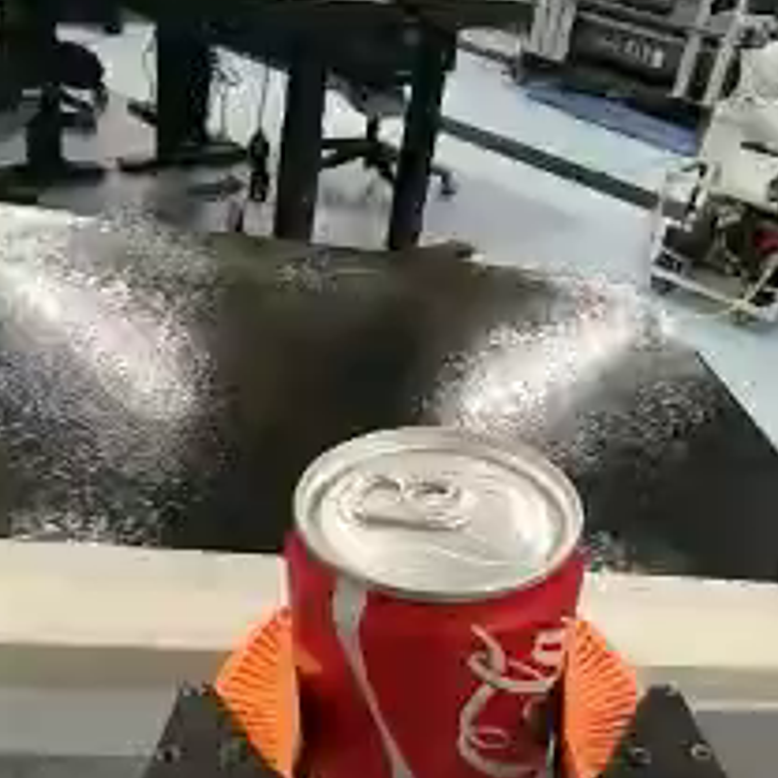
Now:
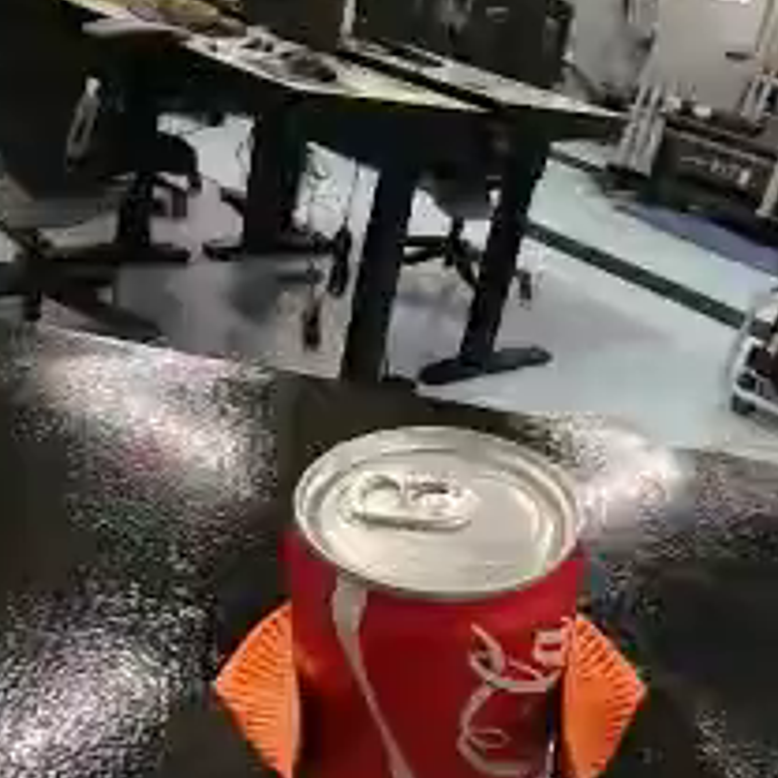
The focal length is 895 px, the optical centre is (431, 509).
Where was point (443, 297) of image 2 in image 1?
[364, 198]
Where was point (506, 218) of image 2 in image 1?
[420, 114]
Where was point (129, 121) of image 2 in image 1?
[28, 33]
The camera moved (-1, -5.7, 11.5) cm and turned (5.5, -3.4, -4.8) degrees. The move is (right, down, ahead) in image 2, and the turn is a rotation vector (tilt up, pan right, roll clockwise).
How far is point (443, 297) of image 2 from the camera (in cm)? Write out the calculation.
Match in image 1: (364, 198)
Lens distortion: small
Without the rotation = (364, 198) rotated by (-5.5, 3.4, 4.8) degrees = (440, 290)
Shift in y = 290 - 297 = -7 px, too small to triangulate
Estimated depth ≈ 328.8 cm
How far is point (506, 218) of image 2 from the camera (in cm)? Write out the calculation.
Match in image 1: (420, 114)
Lens distortion: small
Without the rotation = (420, 114) rotated by (-5.5, 3.4, 4.8) degrees = (501, 215)
Shift in x = 501 - 506 = -5 px, too small to triangulate
Estimated depth ≈ 250.8 cm
